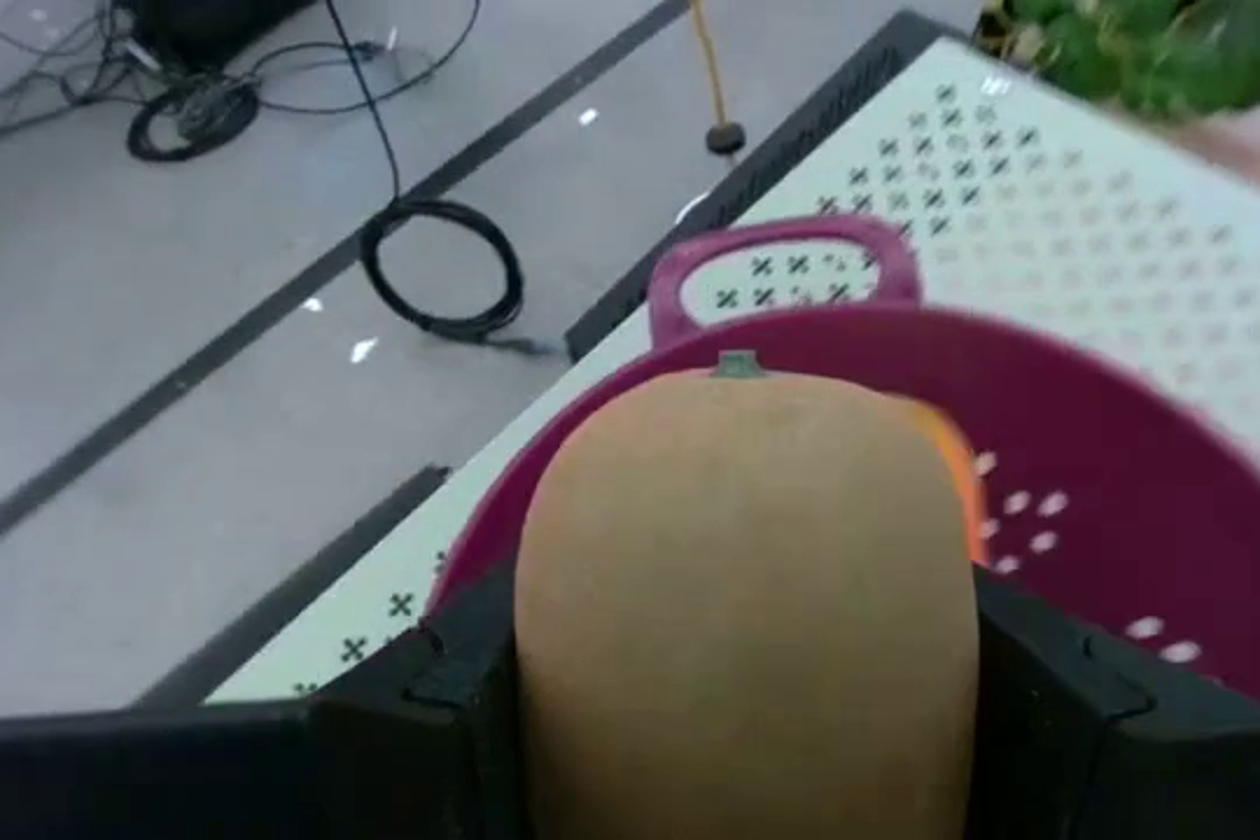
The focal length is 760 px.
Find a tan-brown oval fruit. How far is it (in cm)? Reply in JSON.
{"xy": [743, 610], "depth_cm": 7.2}
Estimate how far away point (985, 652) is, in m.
0.079
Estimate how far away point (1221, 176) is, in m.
0.232
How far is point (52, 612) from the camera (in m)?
1.294
